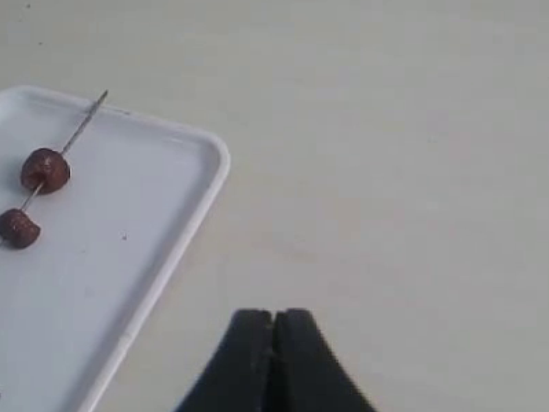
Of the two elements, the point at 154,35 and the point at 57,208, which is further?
the point at 154,35

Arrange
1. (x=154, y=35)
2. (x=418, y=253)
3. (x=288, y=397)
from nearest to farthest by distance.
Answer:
(x=288, y=397), (x=418, y=253), (x=154, y=35)

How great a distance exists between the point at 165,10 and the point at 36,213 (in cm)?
21.4

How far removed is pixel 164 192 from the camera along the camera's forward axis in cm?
42.9

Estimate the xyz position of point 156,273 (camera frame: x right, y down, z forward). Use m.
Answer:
(-0.068, 0.039, 0.393)

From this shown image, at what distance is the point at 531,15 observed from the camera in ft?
1.675

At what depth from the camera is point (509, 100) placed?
0.459 m

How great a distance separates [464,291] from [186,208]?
0.170 m

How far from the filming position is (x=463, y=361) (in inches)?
13.86

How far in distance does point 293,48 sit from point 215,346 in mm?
244

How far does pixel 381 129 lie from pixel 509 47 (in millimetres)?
125

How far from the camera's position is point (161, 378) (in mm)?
358

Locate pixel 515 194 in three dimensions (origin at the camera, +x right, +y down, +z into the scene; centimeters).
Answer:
(14.5, -0.7, 41.2)

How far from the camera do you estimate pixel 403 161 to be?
43.3 centimetres

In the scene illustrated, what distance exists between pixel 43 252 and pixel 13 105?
13.7 centimetres

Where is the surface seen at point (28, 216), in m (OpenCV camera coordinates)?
(-0.148, 0.006, 0.409)

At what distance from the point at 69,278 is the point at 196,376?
100 mm

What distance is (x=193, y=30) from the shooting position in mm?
530

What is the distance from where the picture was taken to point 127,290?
1.278ft

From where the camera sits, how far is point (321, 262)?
393mm

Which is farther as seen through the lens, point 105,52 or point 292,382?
point 105,52

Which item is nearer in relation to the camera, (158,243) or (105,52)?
(158,243)

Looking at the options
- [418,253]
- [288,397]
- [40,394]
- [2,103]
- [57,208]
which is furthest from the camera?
[2,103]
